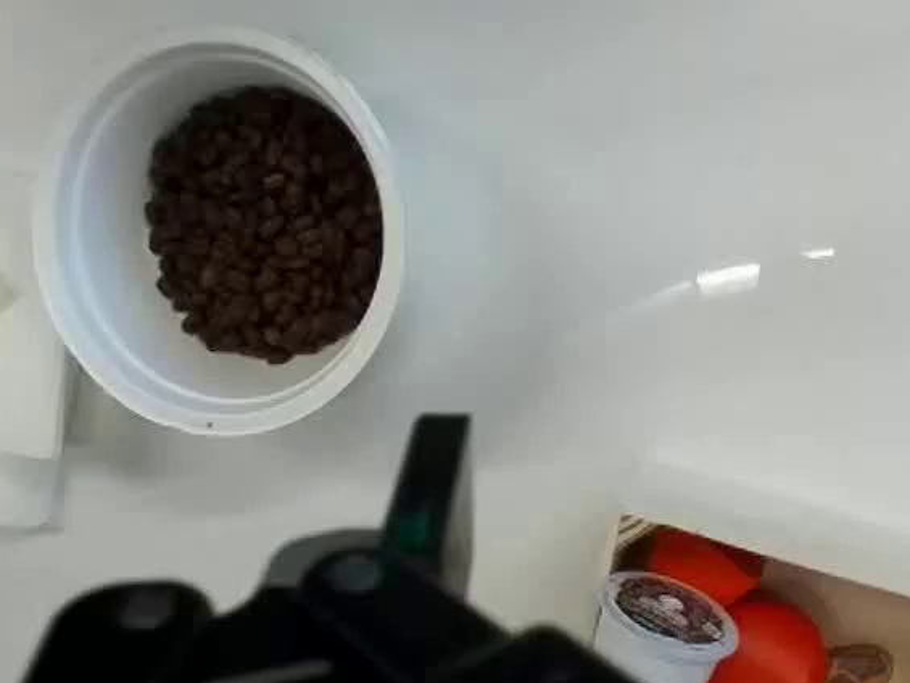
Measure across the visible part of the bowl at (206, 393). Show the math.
Real size ≈ 15.1 cm
Opposite edges: (219, 28), (219, 435)
Size in pixels = 435 − 28 = 407 px
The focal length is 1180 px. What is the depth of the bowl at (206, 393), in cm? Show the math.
Distance = focal length × real size ÷ size in pixels = 1180 × 15.1 ÷ 407 = 43.8 cm
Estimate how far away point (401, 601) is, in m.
0.110
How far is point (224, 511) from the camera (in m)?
0.518
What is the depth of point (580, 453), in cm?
47.6
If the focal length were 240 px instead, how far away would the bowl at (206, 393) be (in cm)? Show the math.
Distance = focal length × real size ÷ size in pixels = 240 × 15.1 ÷ 407 = 8.9 cm
